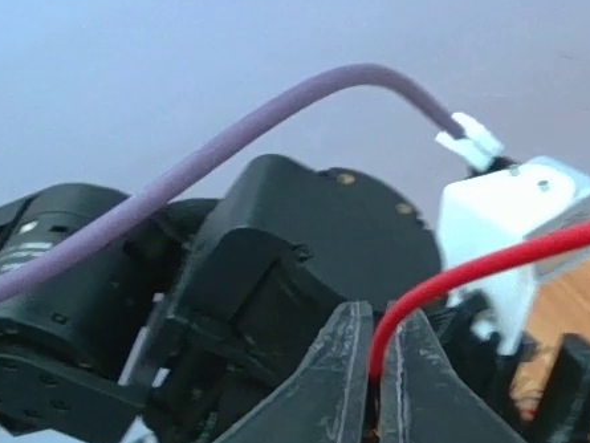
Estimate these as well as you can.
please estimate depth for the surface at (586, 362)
Approximately 31.7 cm.
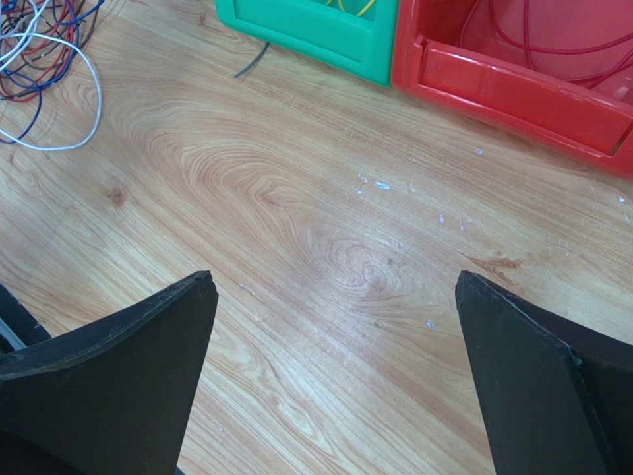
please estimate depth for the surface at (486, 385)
Approximately 11.8 cm.
